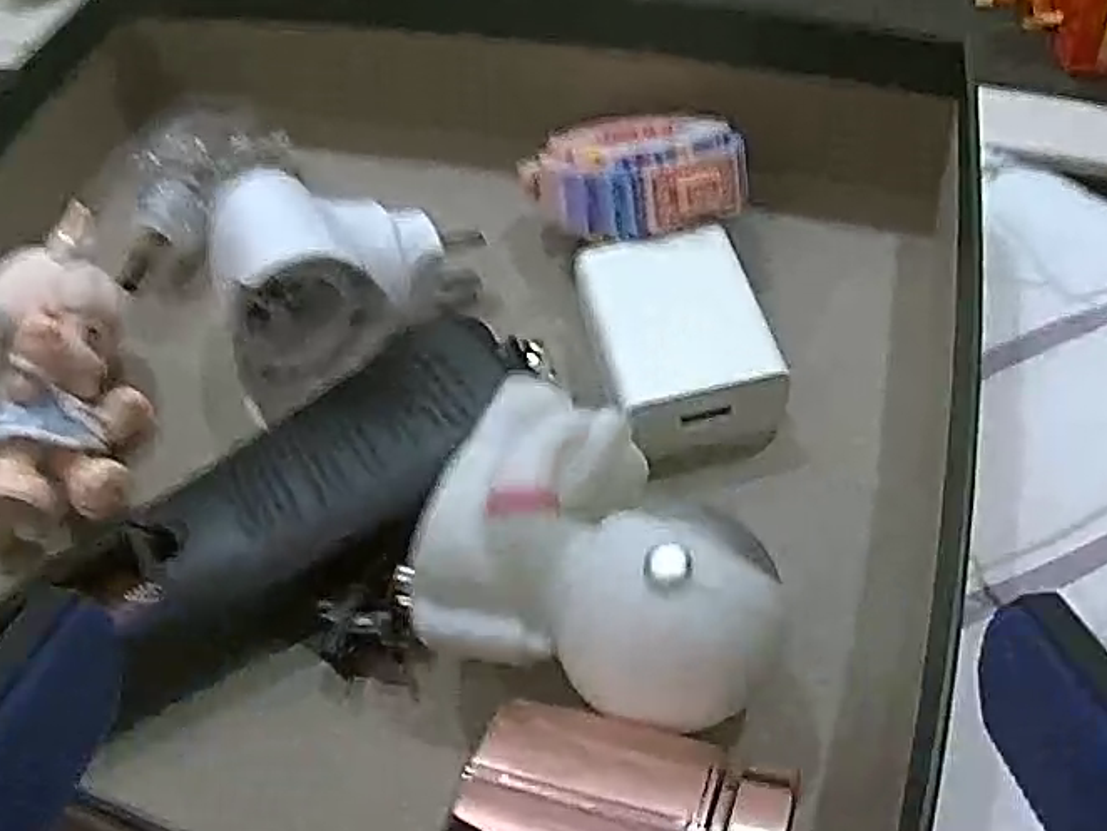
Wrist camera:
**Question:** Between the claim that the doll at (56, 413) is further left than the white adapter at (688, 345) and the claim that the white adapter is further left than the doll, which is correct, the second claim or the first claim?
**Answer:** the first claim

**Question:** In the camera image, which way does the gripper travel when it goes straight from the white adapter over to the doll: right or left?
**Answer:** left

